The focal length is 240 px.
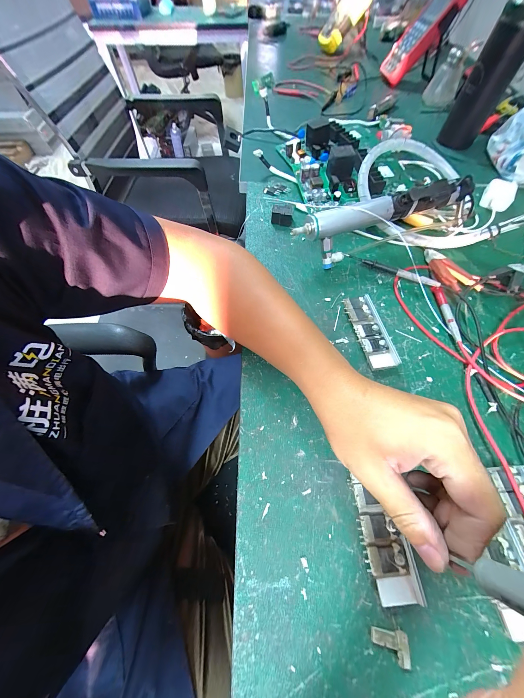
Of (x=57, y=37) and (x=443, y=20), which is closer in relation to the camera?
(x=443, y=20)

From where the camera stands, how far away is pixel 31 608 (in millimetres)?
177

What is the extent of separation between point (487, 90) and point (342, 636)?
33.59 inches

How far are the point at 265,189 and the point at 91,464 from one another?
1.546 feet

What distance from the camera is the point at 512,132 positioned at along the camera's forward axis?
48.7cm

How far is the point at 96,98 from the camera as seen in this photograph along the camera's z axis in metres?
0.951

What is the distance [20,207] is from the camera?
165mm

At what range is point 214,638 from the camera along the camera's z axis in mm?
318

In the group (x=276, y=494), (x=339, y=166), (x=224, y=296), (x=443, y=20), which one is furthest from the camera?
(x=443, y=20)

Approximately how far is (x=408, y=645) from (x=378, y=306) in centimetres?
30.8

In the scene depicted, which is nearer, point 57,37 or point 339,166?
point 339,166

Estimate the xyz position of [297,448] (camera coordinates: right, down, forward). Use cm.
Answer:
(3.4, 9.6, 23.1)

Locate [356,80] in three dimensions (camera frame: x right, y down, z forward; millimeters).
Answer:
(286, -809, 725)

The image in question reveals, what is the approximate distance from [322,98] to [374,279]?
679 millimetres

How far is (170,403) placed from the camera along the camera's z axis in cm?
42.3

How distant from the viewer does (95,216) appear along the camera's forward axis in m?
0.200

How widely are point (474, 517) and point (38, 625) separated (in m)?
0.308

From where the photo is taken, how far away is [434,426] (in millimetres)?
136

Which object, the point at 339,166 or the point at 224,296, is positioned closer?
the point at 224,296

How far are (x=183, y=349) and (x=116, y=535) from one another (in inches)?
37.25

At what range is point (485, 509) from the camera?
12.2 centimetres

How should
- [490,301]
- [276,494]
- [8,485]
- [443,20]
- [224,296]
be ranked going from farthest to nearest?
[443,20], [490,301], [224,296], [276,494], [8,485]

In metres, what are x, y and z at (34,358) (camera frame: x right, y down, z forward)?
(-0.179, 0.008, 0.190)
